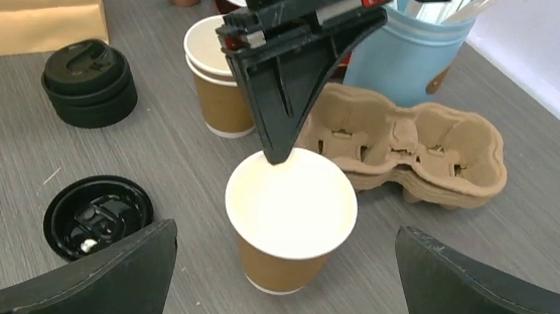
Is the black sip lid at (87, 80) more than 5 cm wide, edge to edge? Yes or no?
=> Yes.
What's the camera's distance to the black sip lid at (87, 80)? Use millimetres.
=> 396 mm from the camera.
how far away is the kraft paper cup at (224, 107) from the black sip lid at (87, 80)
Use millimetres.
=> Just about 142 mm.
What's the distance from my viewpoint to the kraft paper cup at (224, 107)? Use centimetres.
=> It's 39.7 cm away.
